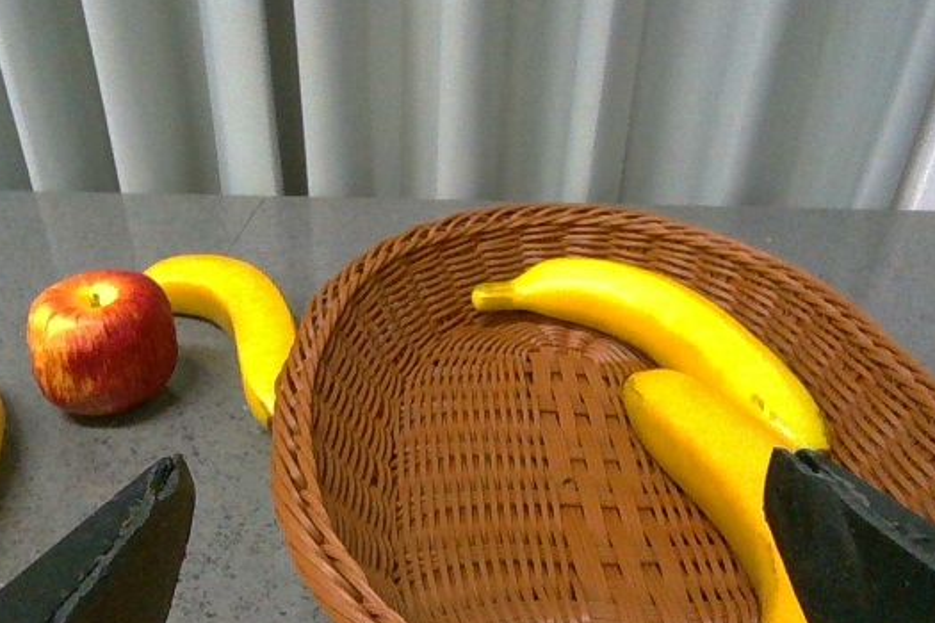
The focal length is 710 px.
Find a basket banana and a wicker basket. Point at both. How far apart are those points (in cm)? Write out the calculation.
Basket banana: pixel (634, 303), depth: about 37.2 cm
Wicker basket: pixel (483, 525), depth: about 28.3 cm
Gap in the image plane: about 12.7 cm
Depth gap = 37.2 - 28.3 = 8.9 cm
Straight-line distance = sqrt(gap in the image plane^2 + depth gap^2) = sqrt(12.7^2 + 8.9^2) = 15.5 cm
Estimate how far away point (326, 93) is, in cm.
59.9
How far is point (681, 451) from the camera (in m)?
0.29
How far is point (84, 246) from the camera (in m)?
0.54
